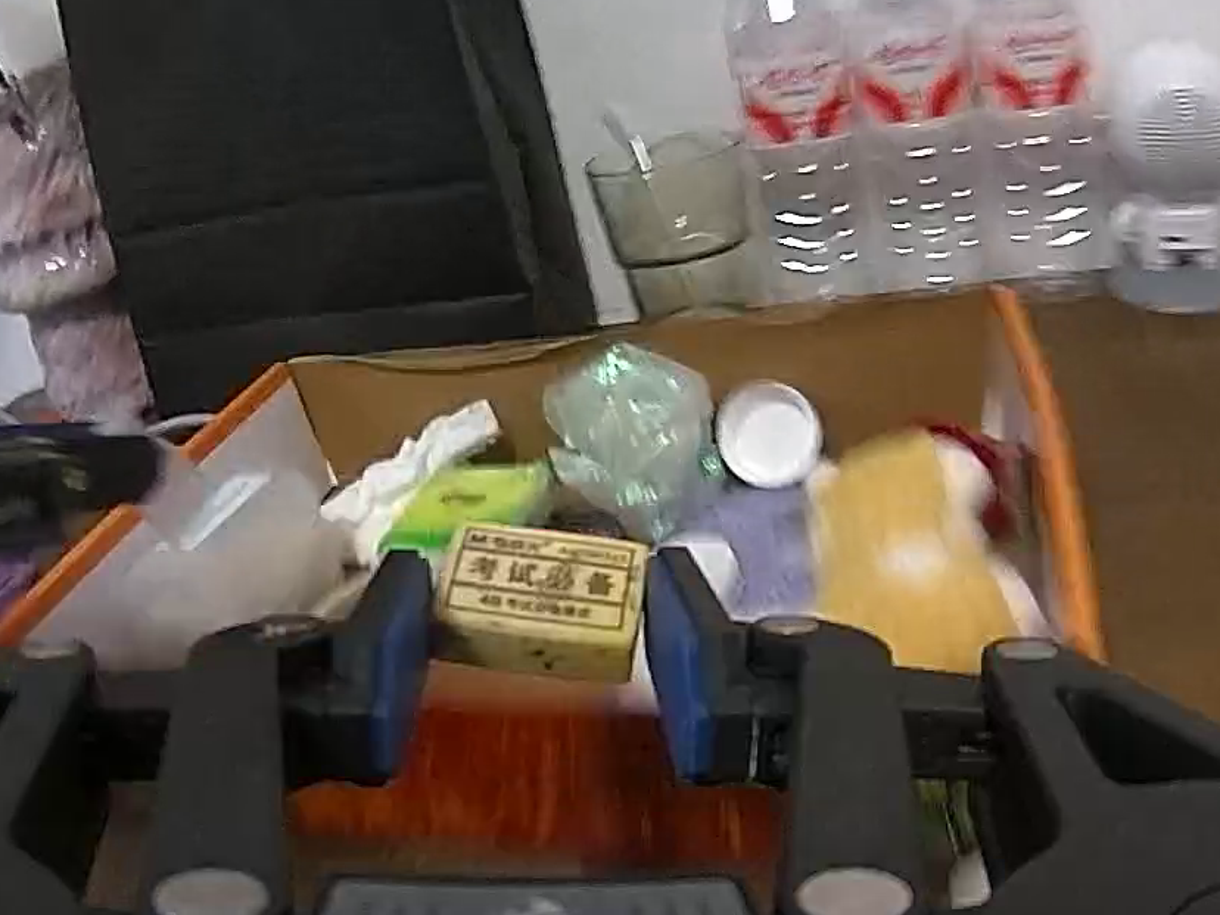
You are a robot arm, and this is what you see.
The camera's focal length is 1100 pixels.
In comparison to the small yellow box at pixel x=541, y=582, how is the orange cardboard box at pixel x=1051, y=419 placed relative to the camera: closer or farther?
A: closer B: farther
B
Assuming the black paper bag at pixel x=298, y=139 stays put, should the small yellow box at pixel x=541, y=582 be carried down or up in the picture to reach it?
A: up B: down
A
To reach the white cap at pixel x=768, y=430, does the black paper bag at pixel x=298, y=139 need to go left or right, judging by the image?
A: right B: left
A
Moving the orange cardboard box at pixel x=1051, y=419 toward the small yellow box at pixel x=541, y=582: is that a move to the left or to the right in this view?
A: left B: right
A
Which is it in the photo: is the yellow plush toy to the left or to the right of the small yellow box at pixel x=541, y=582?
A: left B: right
B
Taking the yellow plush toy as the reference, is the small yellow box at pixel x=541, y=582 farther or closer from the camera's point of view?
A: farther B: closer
B
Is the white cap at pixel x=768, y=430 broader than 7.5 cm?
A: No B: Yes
A
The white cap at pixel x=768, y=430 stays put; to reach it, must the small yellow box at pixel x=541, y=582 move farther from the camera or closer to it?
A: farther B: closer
A
